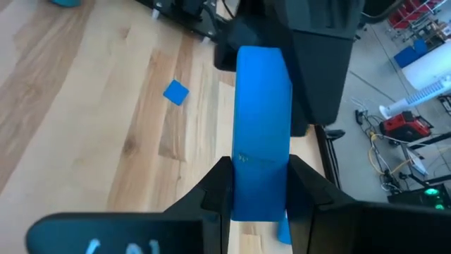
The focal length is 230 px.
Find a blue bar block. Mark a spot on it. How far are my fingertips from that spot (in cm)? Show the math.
Where the fingertips would meet: pixel (251, 168), depth ≈ 10.9 cm
Blue bar block: pixel (261, 149), depth ≈ 9.8 cm
Forward = object depth - fingertip depth = 9.8 - 10.9 = -1.1 cm
Right of the fingertips ≈ 0.3 cm
Down from the fingertips ≈ -1.0 cm
Straight-line distance = √(forward² + right² + down²) = √((-1.1)² + 0.3² + (-1.0)²) = 1.5 cm
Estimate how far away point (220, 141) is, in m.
0.376
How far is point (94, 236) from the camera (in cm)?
3.6
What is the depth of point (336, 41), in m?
0.092
